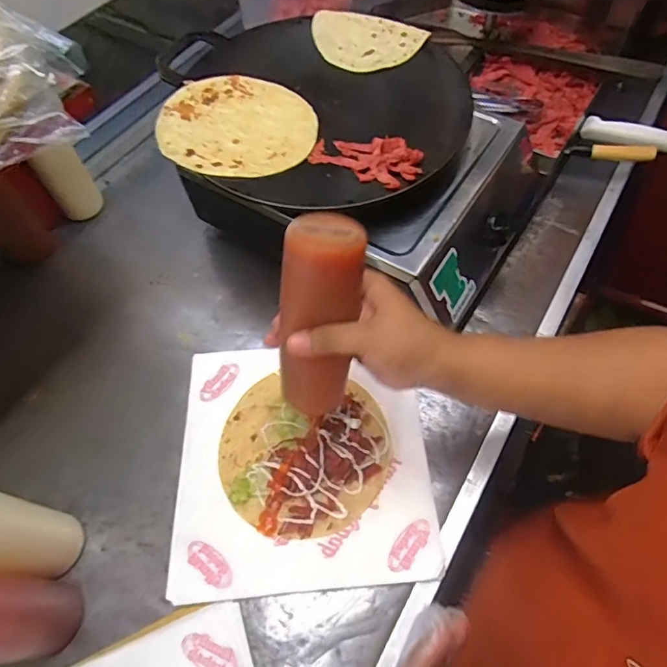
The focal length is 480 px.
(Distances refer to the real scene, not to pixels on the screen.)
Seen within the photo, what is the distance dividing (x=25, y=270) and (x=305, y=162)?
437 millimetres

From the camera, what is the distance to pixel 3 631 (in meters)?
0.370

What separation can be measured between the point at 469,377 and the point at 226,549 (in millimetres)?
280

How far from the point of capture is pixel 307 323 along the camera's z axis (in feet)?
1.251

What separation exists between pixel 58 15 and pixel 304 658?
0.828m

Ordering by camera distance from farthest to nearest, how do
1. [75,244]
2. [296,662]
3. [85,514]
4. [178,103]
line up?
[75,244], [178,103], [85,514], [296,662]

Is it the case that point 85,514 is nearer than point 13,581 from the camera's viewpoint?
No

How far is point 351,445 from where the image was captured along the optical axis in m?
0.499

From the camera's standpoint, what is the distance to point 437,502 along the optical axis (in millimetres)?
479

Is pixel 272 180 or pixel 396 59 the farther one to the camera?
pixel 396 59

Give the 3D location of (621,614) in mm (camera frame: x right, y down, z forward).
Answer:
(152, 148, 252)

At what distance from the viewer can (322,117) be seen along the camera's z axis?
56.2 cm

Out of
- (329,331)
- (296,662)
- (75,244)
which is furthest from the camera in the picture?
(75,244)

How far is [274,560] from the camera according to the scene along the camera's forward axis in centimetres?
45.8

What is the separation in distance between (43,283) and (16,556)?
0.417 meters

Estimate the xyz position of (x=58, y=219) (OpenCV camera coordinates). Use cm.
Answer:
(-38.9, -16.2, 69.3)

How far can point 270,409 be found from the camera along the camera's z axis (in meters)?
0.528

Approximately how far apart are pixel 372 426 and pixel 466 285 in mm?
190

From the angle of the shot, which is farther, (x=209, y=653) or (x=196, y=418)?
(x=196, y=418)

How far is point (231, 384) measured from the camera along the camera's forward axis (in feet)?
1.807

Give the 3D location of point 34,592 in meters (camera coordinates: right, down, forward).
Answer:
(-0.248, 0.215, 0.411)

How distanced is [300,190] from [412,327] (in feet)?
0.681

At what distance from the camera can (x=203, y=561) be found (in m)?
0.459
